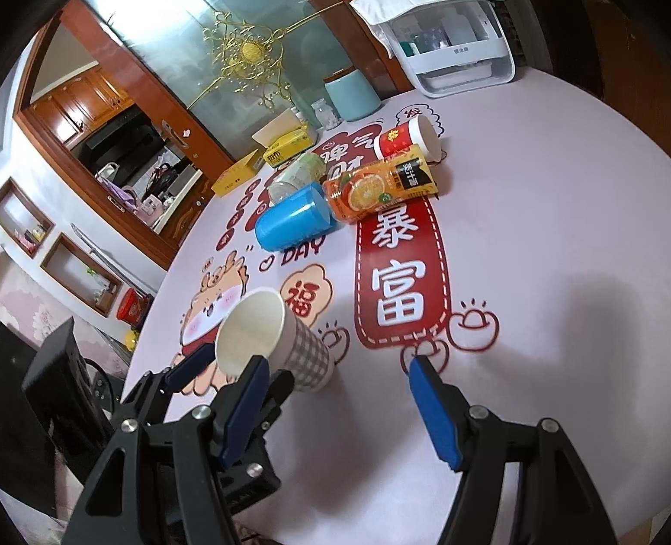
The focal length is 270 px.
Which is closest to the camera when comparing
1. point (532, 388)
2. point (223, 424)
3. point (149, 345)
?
point (223, 424)

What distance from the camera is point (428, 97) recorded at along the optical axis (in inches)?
19.48

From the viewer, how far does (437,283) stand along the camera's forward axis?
0.728 ft

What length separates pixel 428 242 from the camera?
0.831 ft

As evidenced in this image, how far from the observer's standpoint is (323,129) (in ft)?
2.203

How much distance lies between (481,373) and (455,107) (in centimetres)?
48.9

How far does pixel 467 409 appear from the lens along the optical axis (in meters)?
0.073

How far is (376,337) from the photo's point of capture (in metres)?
0.222

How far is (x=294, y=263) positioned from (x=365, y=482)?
0.271m

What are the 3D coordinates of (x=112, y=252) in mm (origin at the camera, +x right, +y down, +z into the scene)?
(-1435, -157, 1250)

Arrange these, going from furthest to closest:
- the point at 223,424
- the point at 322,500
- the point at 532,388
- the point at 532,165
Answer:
1. the point at 532,165
2. the point at 322,500
3. the point at 532,388
4. the point at 223,424

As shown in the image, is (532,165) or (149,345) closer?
(532,165)

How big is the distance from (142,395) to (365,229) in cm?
29.1

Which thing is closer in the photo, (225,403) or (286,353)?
(225,403)

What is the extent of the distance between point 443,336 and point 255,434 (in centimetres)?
15.2

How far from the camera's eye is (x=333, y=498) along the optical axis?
0.149 meters

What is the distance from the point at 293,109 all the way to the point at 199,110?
0.348 m

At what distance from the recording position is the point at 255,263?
40.3cm

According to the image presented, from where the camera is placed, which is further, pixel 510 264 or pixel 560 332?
pixel 510 264

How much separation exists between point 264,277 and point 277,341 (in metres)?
0.218

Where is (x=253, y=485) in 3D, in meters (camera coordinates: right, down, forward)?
(-0.037, 0.094, 0.085)

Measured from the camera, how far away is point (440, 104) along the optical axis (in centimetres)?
44.2

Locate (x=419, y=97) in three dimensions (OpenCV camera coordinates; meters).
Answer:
(0.198, -0.421, 0.509)
